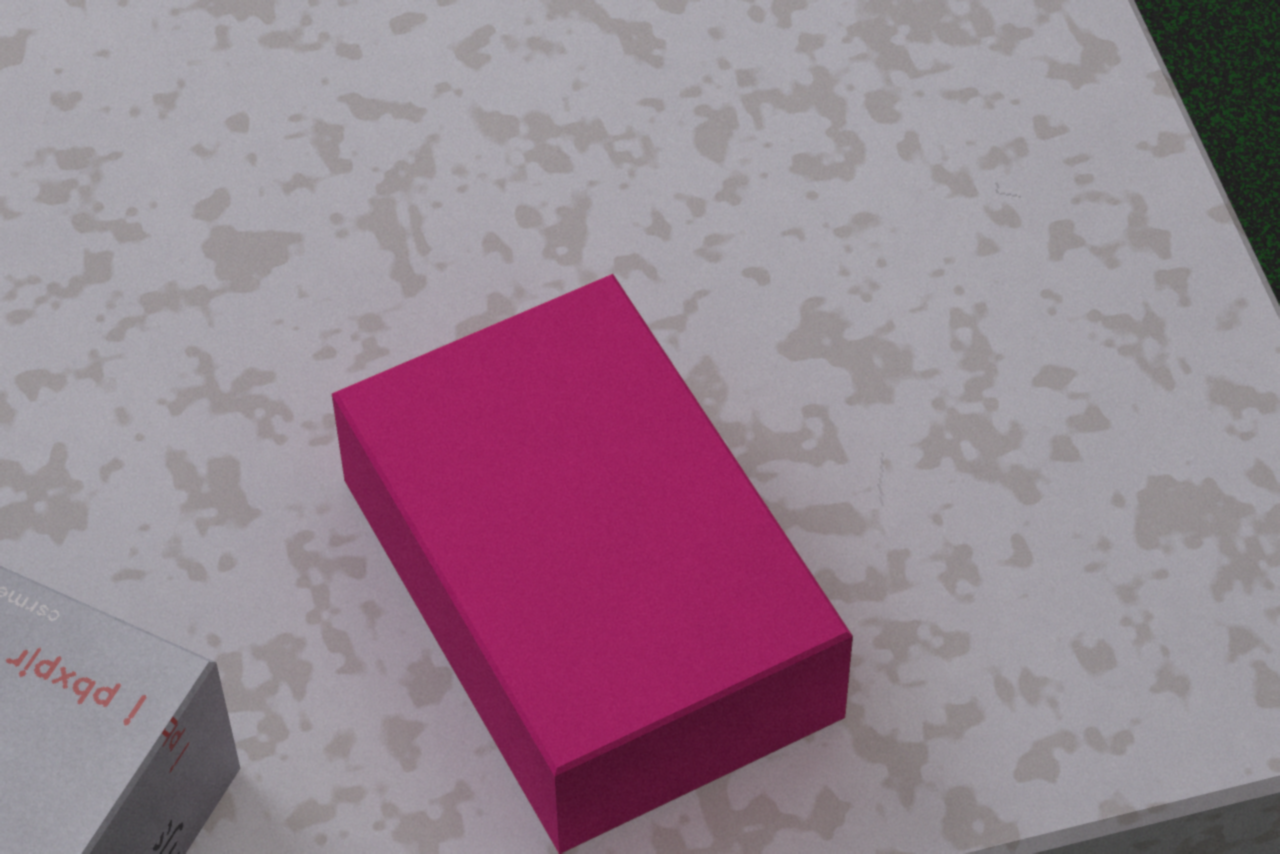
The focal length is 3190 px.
Question: What's the depth to the spot at pixel 634,341? No need to be exact. Spell it out.
Answer: Twenty-one inches.

Question: Give the depth of the box located at 592,560 relative to the camera. No need to be exact. Spell it out.
Answer: Twenty inches.

Question: the depth at the spot at pixel 649,759? No need to be exact. Spell it out.
Answer: Twenty inches.

Question: depth from camera for the spot at pixel 85,627
No need to be exact. Spell it out.
Answer: Twenty inches.

Question: What is the distance between the spot at pixel 4,777 and the box located at 592,560, measured point to point? No need to be exact. Spell it out.
Answer: Four inches.

Question: The spot at pixel 1193,697 closer than 37 inches to the lens?
Answer: Yes.

